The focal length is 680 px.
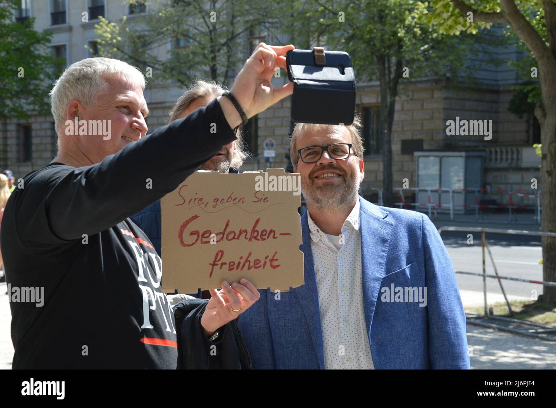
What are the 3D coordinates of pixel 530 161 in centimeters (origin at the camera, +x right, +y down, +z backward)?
(997, -170, -2694)

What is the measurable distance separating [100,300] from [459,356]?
4.92 ft

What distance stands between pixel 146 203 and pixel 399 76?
25312 mm

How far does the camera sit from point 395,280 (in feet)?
9.50

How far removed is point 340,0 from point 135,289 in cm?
2323

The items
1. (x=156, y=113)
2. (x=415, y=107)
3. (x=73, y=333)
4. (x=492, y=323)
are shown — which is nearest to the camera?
(x=73, y=333)

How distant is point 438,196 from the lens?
27.2m

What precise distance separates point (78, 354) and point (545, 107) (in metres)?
8.04

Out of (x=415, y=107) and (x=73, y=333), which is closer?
(x=73, y=333)

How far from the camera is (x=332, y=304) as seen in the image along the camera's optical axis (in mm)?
2936

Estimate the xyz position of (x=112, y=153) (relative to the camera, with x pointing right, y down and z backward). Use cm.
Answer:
(-55, -17, -226)

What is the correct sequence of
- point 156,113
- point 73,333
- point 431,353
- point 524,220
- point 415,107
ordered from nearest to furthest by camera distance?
point 73,333
point 431,353
point 524,220
point 415,107
point 156,113

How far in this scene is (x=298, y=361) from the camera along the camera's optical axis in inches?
111

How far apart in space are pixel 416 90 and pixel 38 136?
25186 millimetres

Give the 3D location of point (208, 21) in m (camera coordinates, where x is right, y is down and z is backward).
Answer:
(-2.76, -7.20, -26.88)

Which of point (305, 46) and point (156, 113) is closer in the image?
point (305, 46)

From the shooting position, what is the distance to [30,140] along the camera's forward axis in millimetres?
44844

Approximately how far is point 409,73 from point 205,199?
24864 millimetres

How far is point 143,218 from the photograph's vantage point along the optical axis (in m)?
3.53

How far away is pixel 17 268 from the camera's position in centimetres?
196

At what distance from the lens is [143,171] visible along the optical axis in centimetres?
160

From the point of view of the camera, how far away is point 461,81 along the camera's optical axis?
28688 mm

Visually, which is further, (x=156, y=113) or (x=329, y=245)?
(x=156, y=113)
